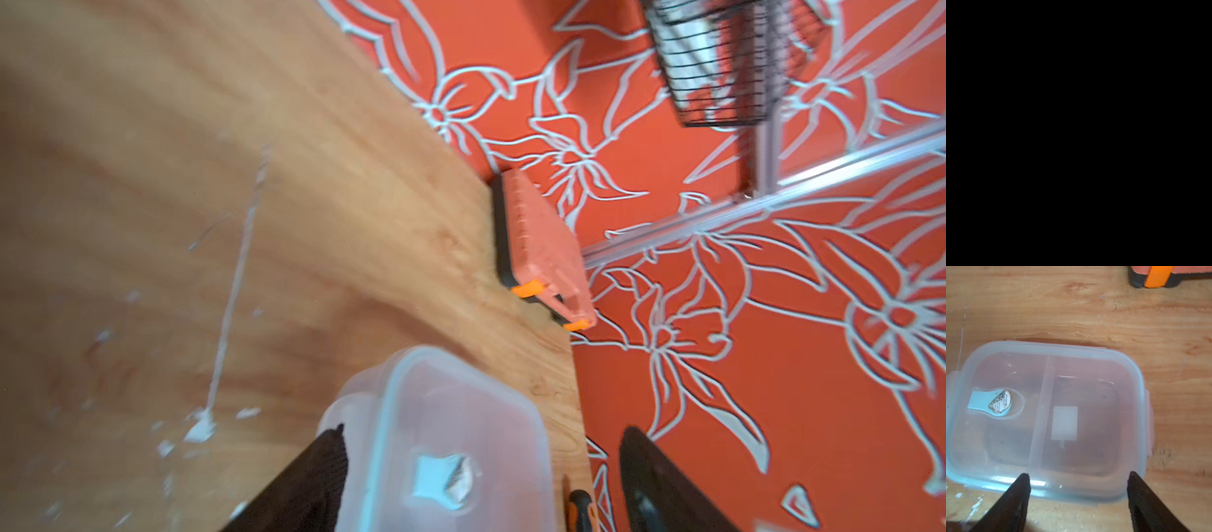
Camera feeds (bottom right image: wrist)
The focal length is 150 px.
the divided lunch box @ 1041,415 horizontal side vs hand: left
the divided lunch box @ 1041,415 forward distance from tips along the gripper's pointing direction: 12 cm
